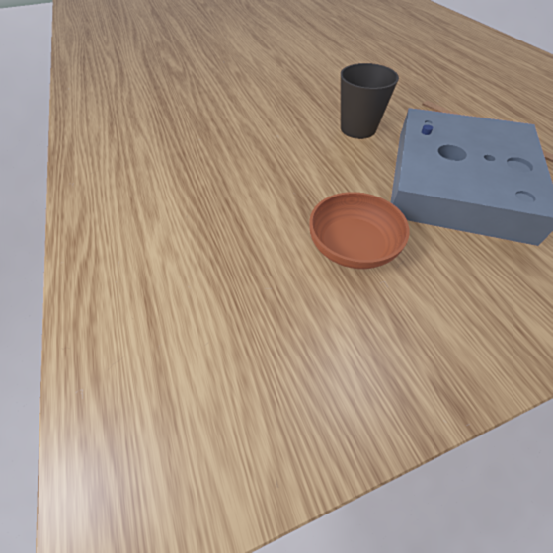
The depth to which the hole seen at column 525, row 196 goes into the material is 0.004 meters.
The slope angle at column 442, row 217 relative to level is 90 degrees.
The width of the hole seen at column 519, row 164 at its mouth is 0.032 meters.
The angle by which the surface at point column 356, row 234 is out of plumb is 90 degrees.
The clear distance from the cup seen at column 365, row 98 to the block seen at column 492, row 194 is 0.032 meters.
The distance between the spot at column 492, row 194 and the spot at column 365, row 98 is 0.224 meters.
